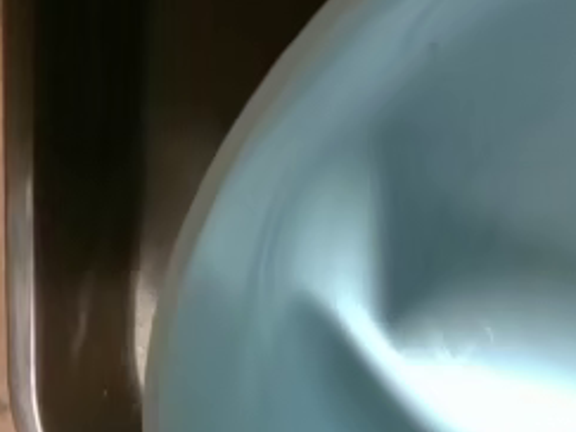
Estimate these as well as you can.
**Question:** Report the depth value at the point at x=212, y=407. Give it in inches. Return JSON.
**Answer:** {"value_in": 3.1}

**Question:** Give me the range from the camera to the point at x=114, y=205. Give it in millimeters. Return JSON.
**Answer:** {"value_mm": 110}

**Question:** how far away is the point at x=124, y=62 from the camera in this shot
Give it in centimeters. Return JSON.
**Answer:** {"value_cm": 10.5}

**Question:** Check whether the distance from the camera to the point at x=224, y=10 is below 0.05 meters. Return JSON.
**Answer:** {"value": false}

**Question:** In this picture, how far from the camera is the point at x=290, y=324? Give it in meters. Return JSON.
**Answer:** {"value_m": 0.096}

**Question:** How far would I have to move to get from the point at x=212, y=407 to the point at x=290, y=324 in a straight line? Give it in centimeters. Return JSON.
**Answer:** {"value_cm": 1.9}

